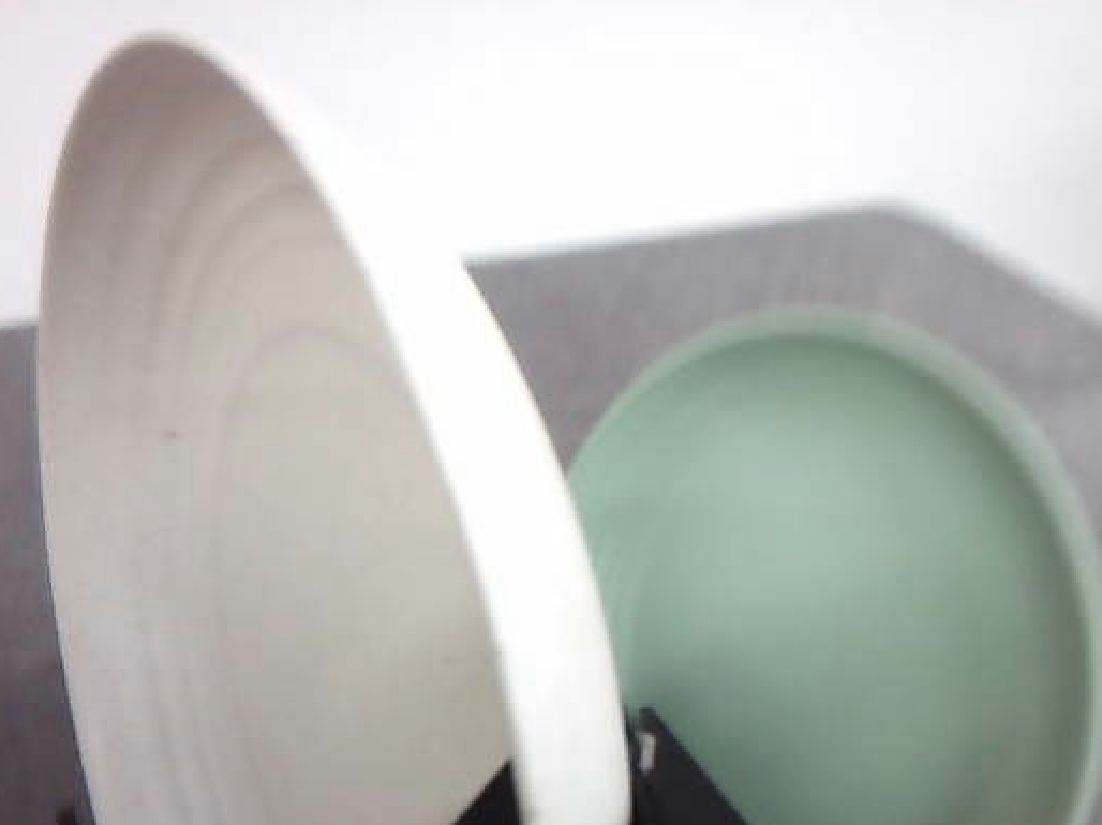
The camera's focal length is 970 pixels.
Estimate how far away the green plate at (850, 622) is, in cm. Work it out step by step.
Actual span: about 19.5 cm
Edge pixels: (643, 373), (1087, 824)
Apparent span = sqrt((1087 - 643)^2 + (824 - 373)^2) = 633 px
Distance = focal length * actual span / apparent span = 970 * 19.5 / 633 = 29.9 cm
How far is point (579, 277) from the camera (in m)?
0.693
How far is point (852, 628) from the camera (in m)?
0.303
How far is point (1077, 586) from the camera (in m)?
0.247
